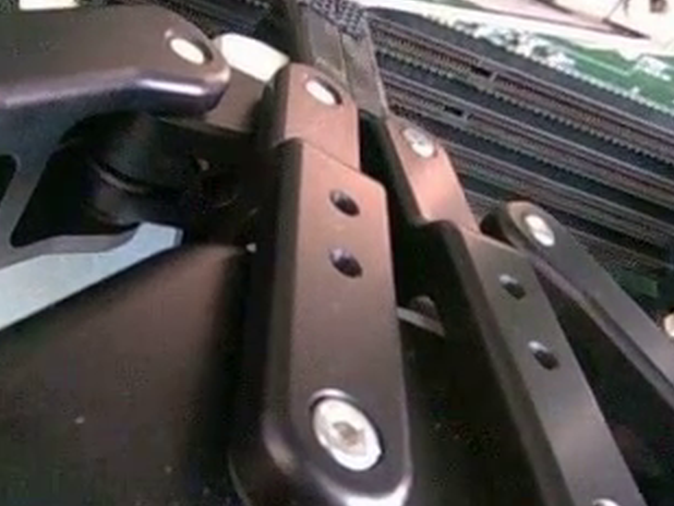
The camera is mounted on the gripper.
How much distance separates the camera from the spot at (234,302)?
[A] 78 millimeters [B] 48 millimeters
A

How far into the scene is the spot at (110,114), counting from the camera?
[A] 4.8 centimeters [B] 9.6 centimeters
B

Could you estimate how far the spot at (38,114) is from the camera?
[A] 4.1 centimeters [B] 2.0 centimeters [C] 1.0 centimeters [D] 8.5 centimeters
D

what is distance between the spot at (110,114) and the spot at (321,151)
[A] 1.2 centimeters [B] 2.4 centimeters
B

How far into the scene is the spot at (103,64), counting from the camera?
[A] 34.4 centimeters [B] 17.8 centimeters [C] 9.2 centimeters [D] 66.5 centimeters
C

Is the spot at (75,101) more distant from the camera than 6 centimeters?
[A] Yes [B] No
A

